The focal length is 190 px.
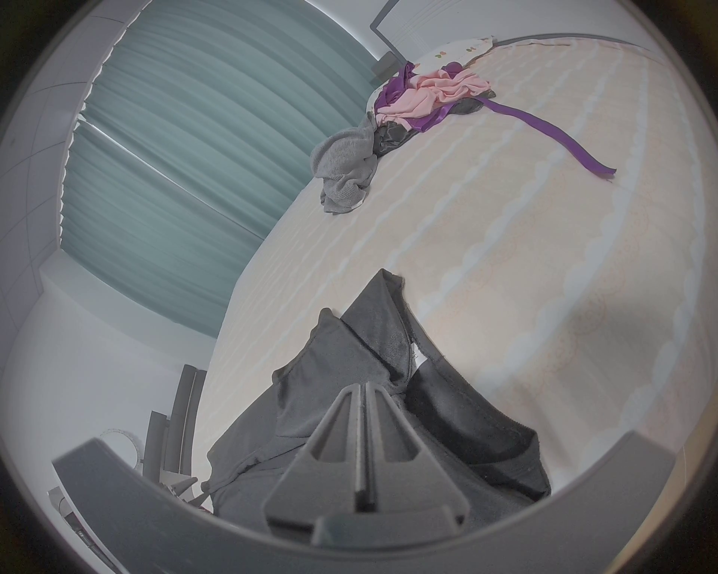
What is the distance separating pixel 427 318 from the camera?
5.91 inches

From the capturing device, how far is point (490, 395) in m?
0.093

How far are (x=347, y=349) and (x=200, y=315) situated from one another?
2.584 m

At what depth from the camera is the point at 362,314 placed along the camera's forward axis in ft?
0.592

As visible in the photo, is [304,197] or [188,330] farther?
[188,330]

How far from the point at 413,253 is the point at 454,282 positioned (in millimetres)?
60

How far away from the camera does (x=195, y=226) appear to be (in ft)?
4.392

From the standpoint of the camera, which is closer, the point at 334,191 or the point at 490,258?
the point at 490,258

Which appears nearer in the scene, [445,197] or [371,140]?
[445,197]

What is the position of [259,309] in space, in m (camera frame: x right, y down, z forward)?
(-0.275, 0.063, 0.503)

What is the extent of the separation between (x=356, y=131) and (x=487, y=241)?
41.0 cm

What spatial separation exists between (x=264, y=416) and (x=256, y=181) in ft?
5.293

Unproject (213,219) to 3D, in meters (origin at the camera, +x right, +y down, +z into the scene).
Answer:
(-1.240, -0.579, 1.363)

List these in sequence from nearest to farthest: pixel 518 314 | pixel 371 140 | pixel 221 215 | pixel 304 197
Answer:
pixel 518 314
pixel 371 140
pixel 304 197
pixel 221 215

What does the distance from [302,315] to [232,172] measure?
1.556 m

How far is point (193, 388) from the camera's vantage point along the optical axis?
1.566 m

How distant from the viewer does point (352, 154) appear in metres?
0.355

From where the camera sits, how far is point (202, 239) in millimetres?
1435

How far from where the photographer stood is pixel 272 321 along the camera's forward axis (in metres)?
0.389

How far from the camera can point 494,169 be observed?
0.159 meters

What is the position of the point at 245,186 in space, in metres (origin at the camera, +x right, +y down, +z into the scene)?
(-0.894, -0.796, 1.287)

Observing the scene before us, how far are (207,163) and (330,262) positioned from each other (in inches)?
63.28

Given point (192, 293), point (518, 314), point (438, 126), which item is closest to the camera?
point (518, 314)
